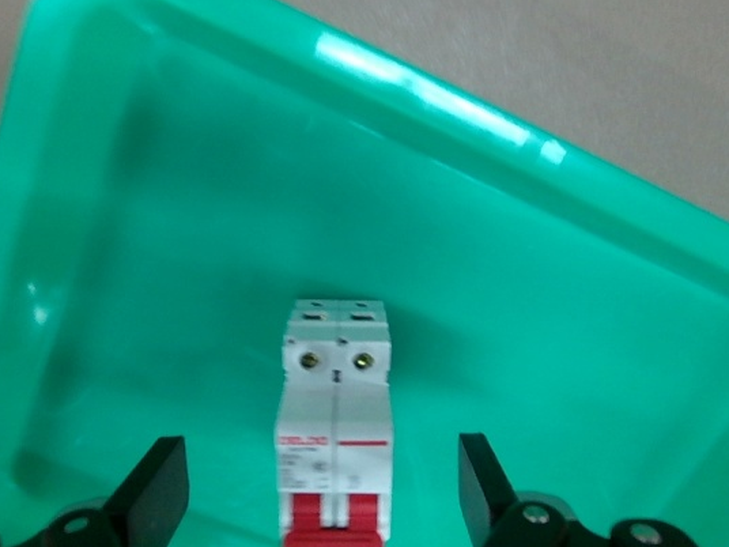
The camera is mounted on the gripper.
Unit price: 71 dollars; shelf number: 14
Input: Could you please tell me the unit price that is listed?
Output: The listed unit price is 71 dollars.
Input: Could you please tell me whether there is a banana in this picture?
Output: No, there isn't.
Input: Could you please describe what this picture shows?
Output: A white circuit breaker with a red switch lies in a green plastic tray, with two black gripper fingers visible at the bottom of the view.
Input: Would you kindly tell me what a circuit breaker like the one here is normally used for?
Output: Protecting electrical circuits from overcurrent
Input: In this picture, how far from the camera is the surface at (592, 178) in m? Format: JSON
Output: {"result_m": 0.173}
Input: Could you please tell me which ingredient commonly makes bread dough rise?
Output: Yeast
